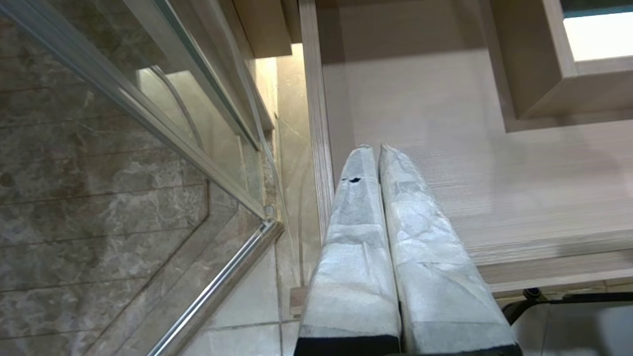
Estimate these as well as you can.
1. Which is further off, the surface at [30, 266] or the surface at [611, 180]?
the surface at [30, 266]
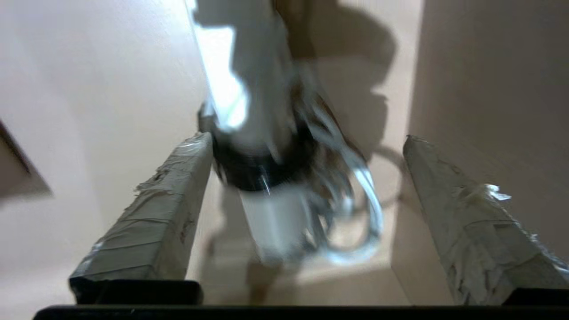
2. Which is further off, the surface at [46, 215] or the surface at [33, 106]?
the surface at [46, 215]
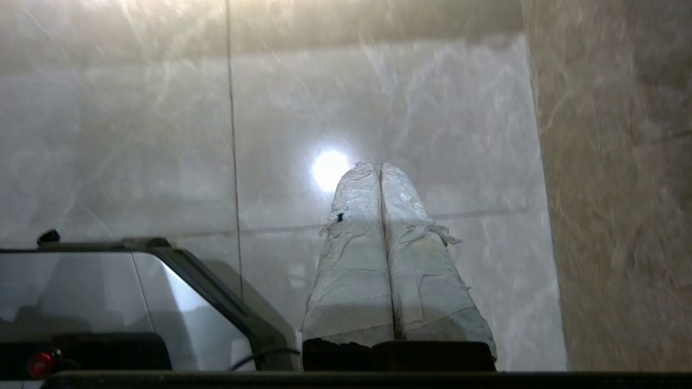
3. Which is further off, the surface at [239, 123] or the surface at [25, 340]?
the surface at [239, 123]
